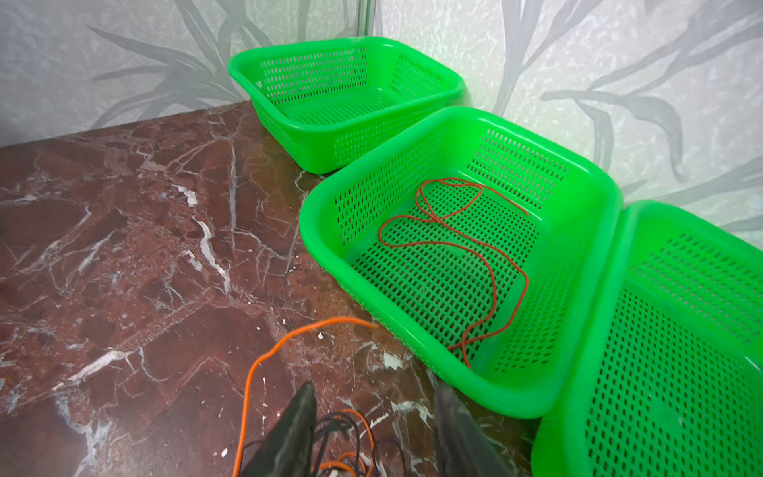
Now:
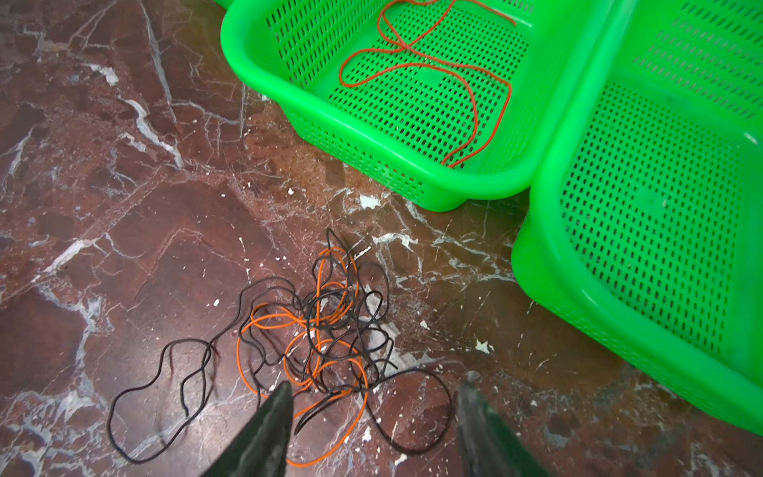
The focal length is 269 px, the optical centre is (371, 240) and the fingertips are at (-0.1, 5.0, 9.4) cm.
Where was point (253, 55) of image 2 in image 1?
[320, 227]
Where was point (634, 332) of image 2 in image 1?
out of view
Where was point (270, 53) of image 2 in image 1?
[331, 227]
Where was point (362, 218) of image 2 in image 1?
[383, 379]
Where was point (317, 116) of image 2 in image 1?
[354, 288]
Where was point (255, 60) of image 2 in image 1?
[321, 231]
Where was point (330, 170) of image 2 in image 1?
[360, 320]
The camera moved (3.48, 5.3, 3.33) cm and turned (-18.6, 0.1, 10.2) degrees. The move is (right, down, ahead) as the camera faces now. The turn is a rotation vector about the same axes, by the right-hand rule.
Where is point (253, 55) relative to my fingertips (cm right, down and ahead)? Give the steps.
In image 1: (320, 227)
Lens distortion: small, but non-square pixels can throw off triangulation
Depth by eye ≈ 21.4 cm
Right of the camera ≈ -9.4 cm
Down from the camera ≈ -13.8 cm
Offset = (right, down, depth) − fingertips = (-9.4, -13.8, 21.4) − (-0.1, 5.0, 9.4) = (-9.3, -18.8, 12.0) cm
Would closing now pinch that exact spot? no
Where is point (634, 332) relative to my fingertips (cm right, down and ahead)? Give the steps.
In image 1: out of view, so can't triangulate
Depth by eye ≈ 13.0 cm
Right of the camera ≈ 12.7 cm
Down from the camera ≈ 4.2 cm
Offset = (right, down, depth) − fingertips = (12.7, 4.2, 13.0) − (-0.1, 5.0, 9.4) = (12.8, -0.8, 3.6) cm
Would closing now pinch that exact spot? no
